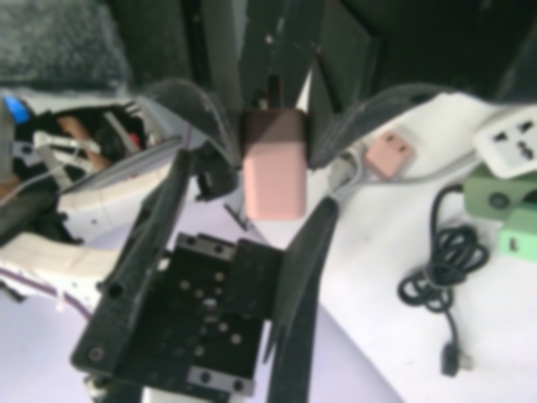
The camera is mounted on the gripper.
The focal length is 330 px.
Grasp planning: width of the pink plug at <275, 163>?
Approximately 2.6 cm.
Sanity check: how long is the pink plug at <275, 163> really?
About 4.5 cm, I think.
